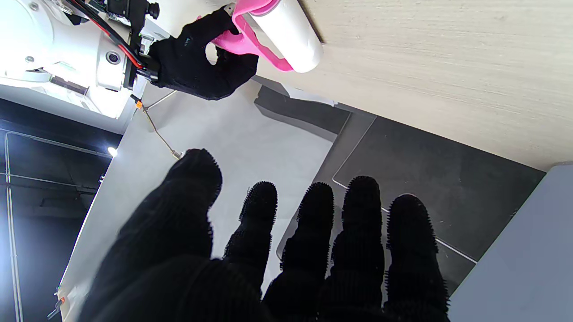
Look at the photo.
Of the pair pixel (x=36, y=137) and pixel (x=43, y=286), the one farther out is pixel (x=36, y=137).
Of the pair pixel (x=429, y=101) and pixel (x=412, y=134), the one farther out is pixel (x=412, y=134).
Of the pair pixel (x=247, y=183) and pixel (x=553, y=213), the one farther out is pixel (x=247, y=183).
Pixel (x=203, y=74) lies at roughly 29.2 centimeters from the camera.
